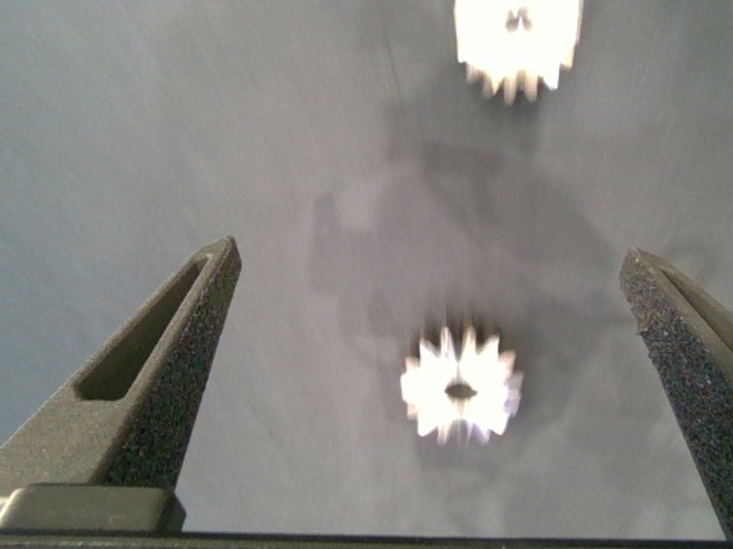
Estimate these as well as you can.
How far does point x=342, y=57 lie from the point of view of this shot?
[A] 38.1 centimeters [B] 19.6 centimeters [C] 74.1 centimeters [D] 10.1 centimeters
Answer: [B] 19.6 centimeters
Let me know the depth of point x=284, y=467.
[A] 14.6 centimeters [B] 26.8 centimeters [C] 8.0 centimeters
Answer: [B] 26.8 centimeters
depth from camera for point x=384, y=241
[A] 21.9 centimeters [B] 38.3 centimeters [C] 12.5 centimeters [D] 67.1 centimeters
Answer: [A] 21.9 centimeters
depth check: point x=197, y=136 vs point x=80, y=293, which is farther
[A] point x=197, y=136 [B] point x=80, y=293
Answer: [B] point x=80, y=293
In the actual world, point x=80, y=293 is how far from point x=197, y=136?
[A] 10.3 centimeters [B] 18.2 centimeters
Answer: [A] 10.3 centimeters
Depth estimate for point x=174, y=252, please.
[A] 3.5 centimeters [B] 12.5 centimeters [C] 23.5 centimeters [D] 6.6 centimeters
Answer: [C] 23.5 centimeters
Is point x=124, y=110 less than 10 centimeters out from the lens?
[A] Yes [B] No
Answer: [B] No
